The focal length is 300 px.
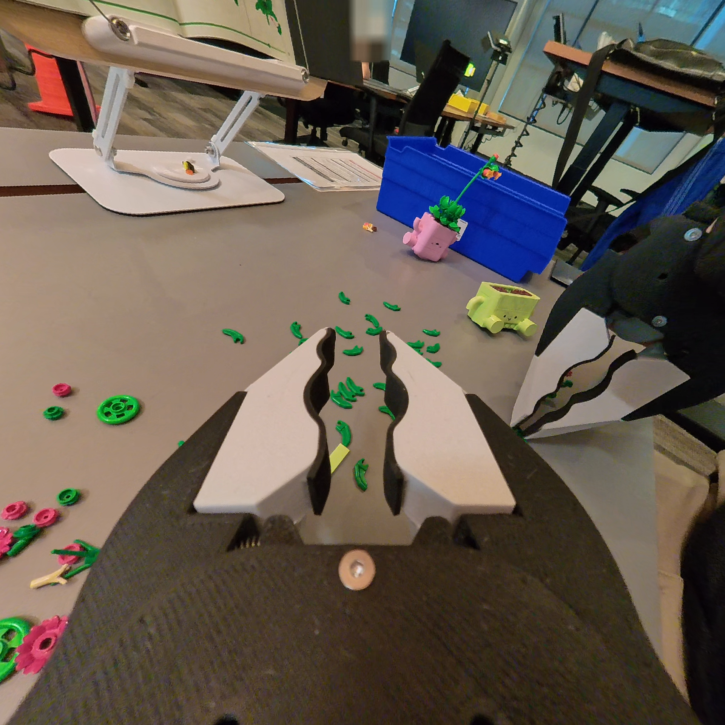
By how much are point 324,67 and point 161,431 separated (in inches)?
17.67

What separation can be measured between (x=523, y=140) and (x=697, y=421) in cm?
626.3

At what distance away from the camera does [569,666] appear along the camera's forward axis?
4.1cm

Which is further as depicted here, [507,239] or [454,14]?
[454,14]

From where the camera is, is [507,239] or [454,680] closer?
[454,680]

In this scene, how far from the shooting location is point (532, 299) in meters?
0.334

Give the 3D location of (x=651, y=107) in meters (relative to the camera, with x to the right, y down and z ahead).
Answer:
(1.098, -0.968, 1.154)

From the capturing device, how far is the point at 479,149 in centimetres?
494.2

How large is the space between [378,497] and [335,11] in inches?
20.81

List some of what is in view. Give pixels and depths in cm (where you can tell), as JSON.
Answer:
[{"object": "lime-green pot", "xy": [501, 310], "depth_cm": 33.1}, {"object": "grey table", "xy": [157, 294], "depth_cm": 24.5}, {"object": "yellow-green tile", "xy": [339, 456], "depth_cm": 18.9}, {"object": "white tilting stand", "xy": [157, 184], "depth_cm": 36.0}, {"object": "green plant", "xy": [447, 212], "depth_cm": 39.1}, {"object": "blue bin", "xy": [470, 204]}]

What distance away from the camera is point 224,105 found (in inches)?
133.94

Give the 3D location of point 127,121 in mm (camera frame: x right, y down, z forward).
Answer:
(-1763, -1805, 2277)

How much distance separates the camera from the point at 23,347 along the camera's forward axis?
7.23 inches

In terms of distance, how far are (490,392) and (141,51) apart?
39.0cm

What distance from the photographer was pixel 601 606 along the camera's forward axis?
49 millimetres

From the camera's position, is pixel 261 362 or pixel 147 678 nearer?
pixel 147 678

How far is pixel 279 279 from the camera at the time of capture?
1.007ft

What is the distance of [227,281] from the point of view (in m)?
0.281
